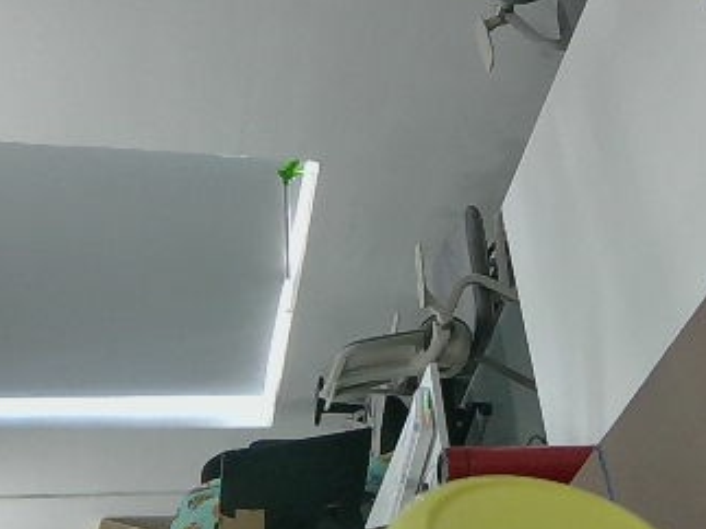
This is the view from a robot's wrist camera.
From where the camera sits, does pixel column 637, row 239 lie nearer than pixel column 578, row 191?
Yes
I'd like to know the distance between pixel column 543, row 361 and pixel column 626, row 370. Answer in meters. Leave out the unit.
0.3
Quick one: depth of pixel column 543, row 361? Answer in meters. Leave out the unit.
1.6
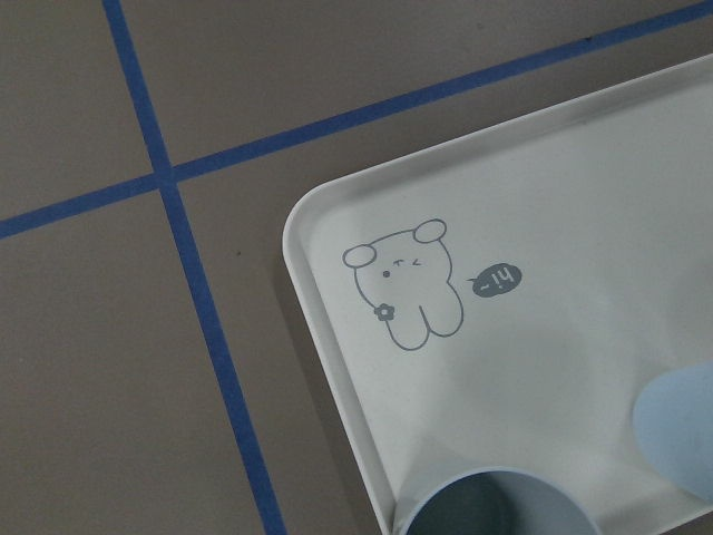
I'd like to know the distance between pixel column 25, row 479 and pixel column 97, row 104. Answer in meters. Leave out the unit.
0.2
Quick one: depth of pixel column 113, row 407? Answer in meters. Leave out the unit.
0.3
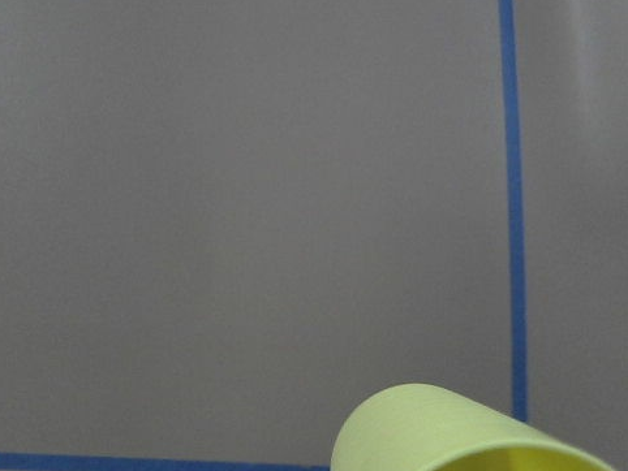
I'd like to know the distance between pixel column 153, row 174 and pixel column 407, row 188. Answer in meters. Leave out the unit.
0.2
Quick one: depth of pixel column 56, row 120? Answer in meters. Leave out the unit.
0.4
